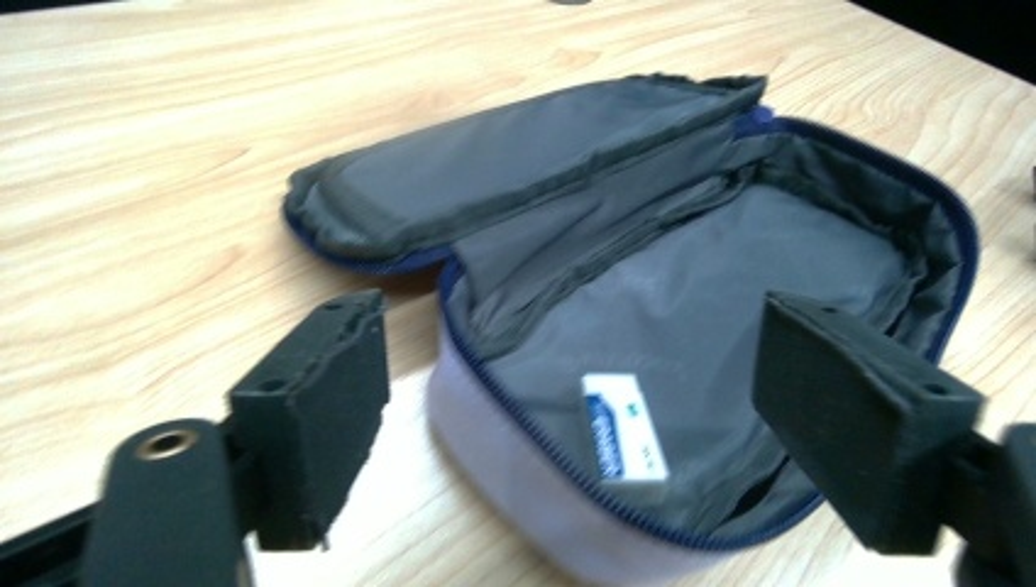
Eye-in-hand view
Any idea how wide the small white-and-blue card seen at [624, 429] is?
For the small white-and-blue card seen at [624, 429], the width is 2.0 centimetres.
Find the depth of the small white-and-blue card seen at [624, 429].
The depth of the small white-and-blue card seen at [624, 429] is 17.0 centimetres.
